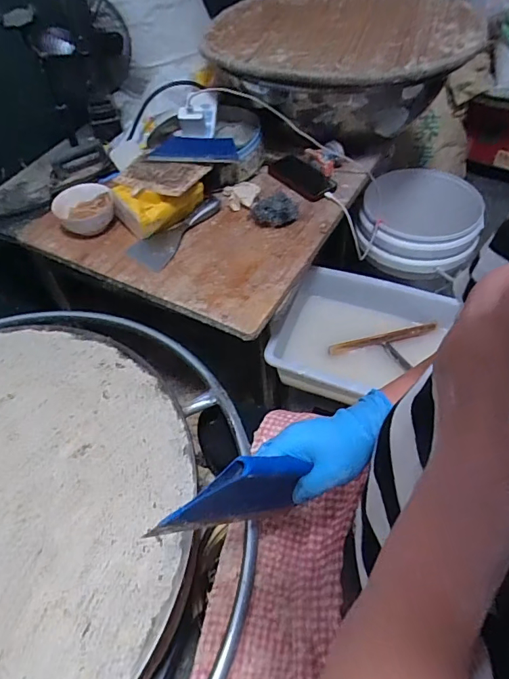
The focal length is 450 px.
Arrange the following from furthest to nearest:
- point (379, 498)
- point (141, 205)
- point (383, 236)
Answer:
point (383, 236), point (141, 205), point (379, 498)

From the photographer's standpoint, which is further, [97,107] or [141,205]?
[97,107]

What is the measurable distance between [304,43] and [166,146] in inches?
13.79

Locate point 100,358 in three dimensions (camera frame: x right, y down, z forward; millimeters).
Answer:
(-235, 29, 682)

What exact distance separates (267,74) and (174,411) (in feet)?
2.164

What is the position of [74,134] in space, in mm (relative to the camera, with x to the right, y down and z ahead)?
(-483, -550, 1180)

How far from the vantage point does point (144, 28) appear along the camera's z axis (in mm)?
1083

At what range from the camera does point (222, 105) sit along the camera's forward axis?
1007mm

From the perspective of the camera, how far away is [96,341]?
0.701 m

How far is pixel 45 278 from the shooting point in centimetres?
118.5

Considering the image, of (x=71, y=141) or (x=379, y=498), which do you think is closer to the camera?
(x=379, y=498)

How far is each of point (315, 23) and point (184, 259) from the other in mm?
588

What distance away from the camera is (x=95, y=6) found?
1.061 metres

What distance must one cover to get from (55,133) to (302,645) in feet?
4.080

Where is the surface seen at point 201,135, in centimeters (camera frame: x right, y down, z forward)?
(-12.5, -47.9, 103.3)

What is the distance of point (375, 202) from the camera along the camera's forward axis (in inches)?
44.20

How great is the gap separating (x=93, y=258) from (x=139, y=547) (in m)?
0.549

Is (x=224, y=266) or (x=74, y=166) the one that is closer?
(x=224, y=266)

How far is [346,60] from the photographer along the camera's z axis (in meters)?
0.830

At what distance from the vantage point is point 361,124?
989 mm

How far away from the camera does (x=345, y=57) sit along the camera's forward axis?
84.2 centimetres

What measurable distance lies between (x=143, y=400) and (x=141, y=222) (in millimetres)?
392

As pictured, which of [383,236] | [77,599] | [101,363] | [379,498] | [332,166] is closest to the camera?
[379,498]
